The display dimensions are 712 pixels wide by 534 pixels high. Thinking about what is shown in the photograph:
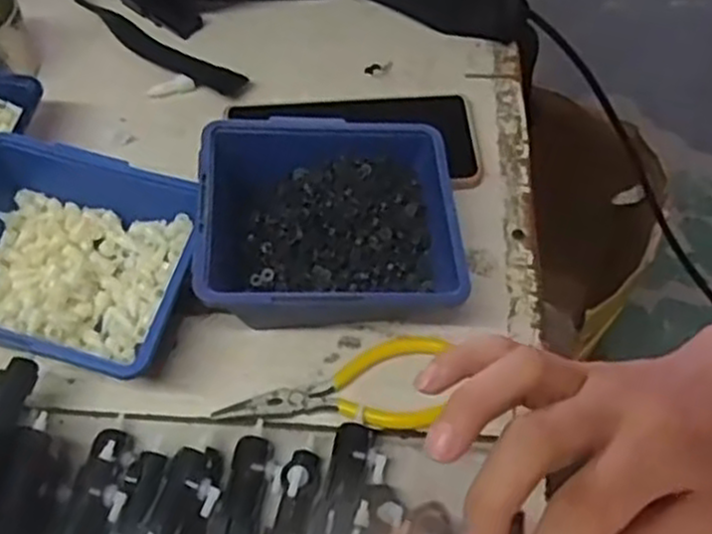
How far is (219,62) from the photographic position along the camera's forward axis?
1.794 feet

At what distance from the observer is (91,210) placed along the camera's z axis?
1.445 feet

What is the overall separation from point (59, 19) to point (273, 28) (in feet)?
0.570

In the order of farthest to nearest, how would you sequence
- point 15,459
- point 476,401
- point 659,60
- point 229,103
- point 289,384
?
1. point 659,60
2. point 229,103
3. point 289,384
4. point 15,459
5. point 476,401

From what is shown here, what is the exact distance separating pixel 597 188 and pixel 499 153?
516 millimetres

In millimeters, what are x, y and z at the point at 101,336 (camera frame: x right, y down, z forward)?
(-140, 38, 416)

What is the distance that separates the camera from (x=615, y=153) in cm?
96.3

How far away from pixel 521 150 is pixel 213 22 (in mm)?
246

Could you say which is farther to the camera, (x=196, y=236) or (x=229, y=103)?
(x=229, y=103)

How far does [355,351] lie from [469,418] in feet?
0.587

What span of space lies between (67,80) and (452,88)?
28.0cm

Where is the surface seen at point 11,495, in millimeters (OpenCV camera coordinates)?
(-159, 105, 350)

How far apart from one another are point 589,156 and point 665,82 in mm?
483

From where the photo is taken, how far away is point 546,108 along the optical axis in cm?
96.6

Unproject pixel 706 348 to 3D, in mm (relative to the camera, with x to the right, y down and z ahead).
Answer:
(143, 33, 320)

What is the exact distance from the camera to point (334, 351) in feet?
1.392

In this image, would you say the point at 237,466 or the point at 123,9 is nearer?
the point at 237,466

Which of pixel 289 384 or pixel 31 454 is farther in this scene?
pixel 289 384

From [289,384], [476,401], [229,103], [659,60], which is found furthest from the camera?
[659,60]

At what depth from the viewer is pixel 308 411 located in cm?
40.1

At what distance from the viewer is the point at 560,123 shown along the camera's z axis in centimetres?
97.1

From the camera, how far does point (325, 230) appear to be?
43.0cm

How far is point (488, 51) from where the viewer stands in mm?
541
